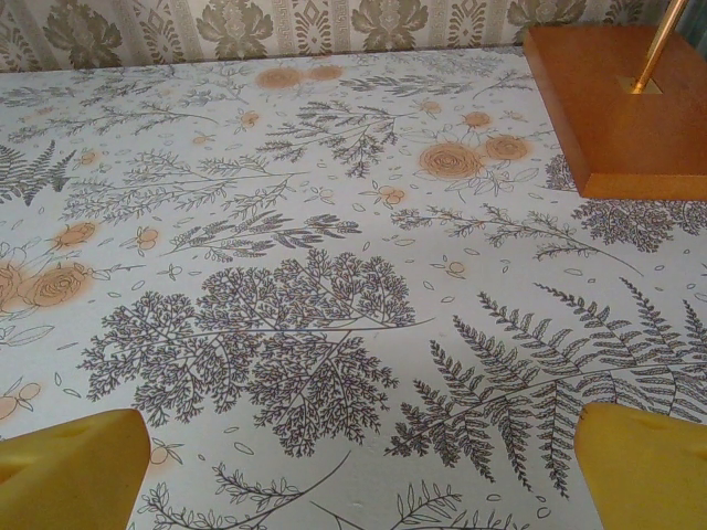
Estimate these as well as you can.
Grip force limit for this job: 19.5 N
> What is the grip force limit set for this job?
19.5 N
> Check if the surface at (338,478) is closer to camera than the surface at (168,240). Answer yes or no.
Yes.
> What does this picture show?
A flat surface covered in a pale print of leaves and flowers, with a brown block holding a shiny rod at the top right, patterned wallpaper behind, and two yellow gripper fingers at the bottom corners.
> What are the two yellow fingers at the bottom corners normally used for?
Gripping and picking up objects
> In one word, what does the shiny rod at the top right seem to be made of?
Metal
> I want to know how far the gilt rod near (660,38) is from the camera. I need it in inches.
11.2 inches.
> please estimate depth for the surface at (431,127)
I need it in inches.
12.3 inches.
